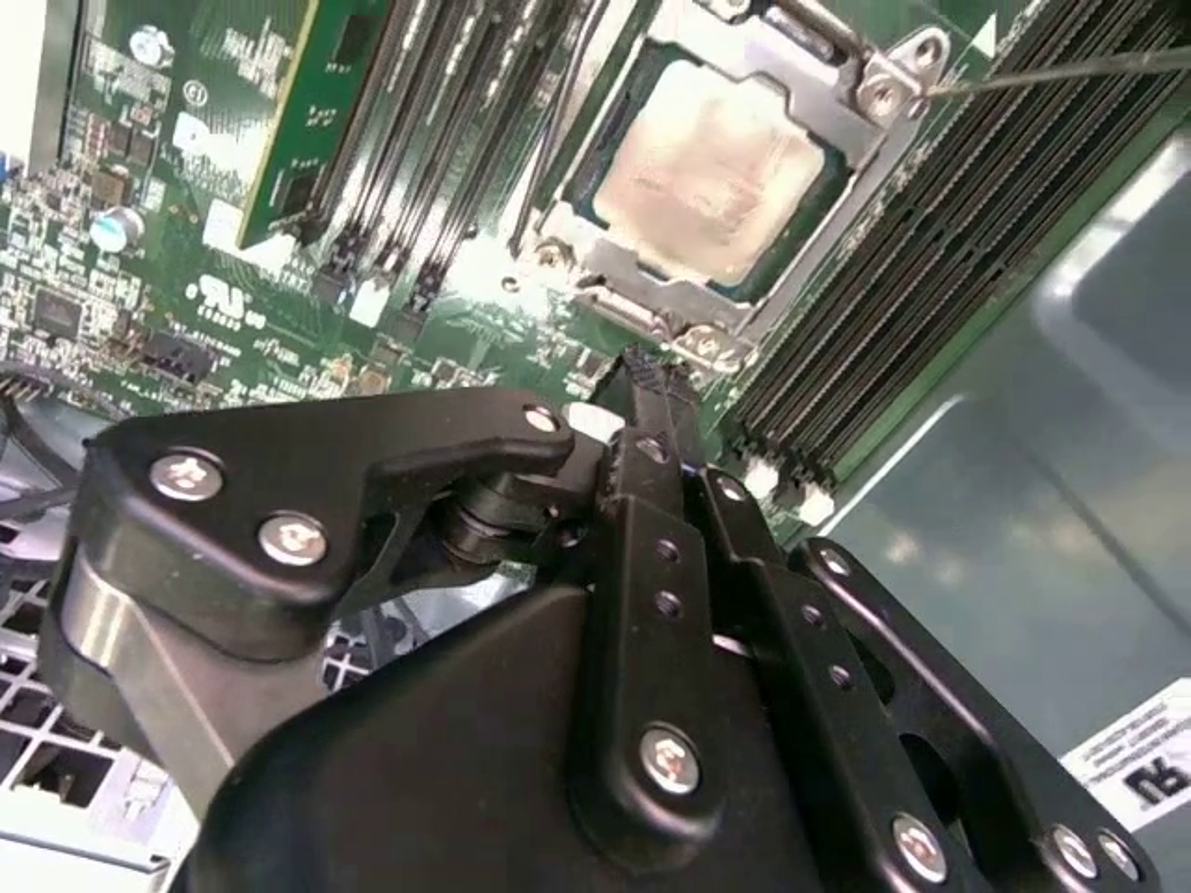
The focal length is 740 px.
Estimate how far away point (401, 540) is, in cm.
9.7
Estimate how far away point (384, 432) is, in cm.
9.1
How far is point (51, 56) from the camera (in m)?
0.154
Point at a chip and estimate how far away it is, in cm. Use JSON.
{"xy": [713, 168], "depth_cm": 16.8}
